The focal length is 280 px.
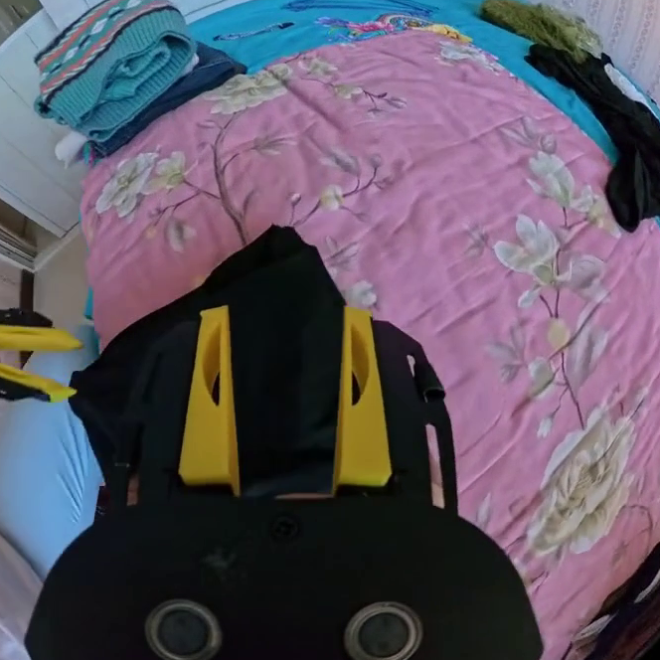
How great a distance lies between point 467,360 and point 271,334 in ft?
0.555

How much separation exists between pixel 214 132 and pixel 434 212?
29.1 cm

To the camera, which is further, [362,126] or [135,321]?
[362,126]

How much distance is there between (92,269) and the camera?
0.270 meters

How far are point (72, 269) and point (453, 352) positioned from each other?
1464 mm

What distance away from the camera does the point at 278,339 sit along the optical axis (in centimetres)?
21.5

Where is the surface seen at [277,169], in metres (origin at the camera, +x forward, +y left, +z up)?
(0.267, 0.053, 0.174)

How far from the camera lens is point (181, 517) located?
0.044 metres

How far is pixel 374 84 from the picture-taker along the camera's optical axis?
302 mm

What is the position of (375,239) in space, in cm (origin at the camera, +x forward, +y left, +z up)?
(25.0, -4.3, 8.3)

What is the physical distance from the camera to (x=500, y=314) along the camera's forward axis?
0.237 meters

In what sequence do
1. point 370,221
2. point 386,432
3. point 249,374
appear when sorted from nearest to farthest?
point 386,432
point 249,374
point 370,221

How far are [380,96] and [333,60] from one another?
0.149m

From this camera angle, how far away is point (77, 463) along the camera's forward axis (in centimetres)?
23.5

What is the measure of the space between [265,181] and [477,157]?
25.0 cm

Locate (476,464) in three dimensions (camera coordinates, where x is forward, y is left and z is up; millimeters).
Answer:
(213, -130, -117)

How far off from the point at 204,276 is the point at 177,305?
0.038 m

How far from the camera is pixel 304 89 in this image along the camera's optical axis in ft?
1.015

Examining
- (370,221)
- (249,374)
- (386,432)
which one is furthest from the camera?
(370,221)

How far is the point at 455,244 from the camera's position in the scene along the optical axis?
24.9cm

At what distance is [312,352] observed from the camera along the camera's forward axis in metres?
0.213

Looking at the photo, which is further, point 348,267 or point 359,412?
point 348,267

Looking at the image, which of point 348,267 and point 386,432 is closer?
point 386,432
